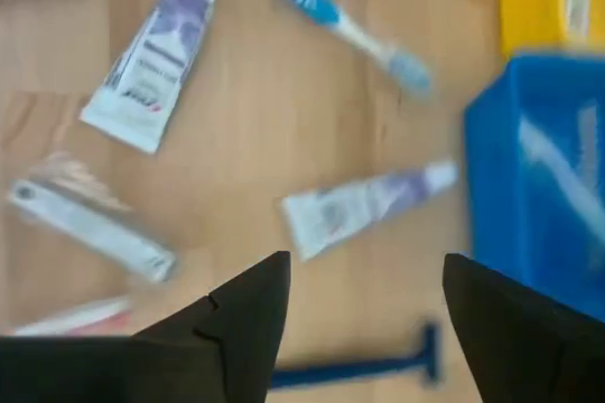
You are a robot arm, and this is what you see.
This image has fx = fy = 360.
If you stood opposite the camera facing the lens, which side is the white mini tube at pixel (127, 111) on, right or left? right
To move the white mini tube toward the middle of the image, do I slide it right or left? right
